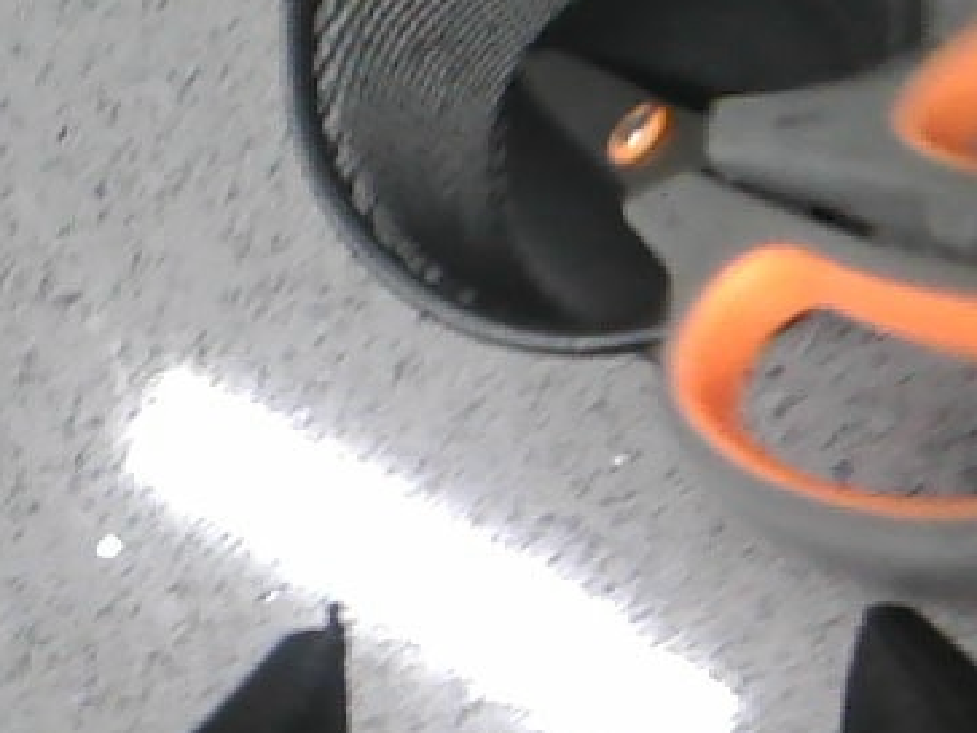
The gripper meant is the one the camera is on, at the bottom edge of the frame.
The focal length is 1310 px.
- lateral and vertical end effector move to the scissors near (x=946, y=323): right by 45 millimeters, up by 15 millimeters
- the scissors near (x=946, y=323) forward offset from the fingertips along the gripper's pointing direction: 63 millimeters
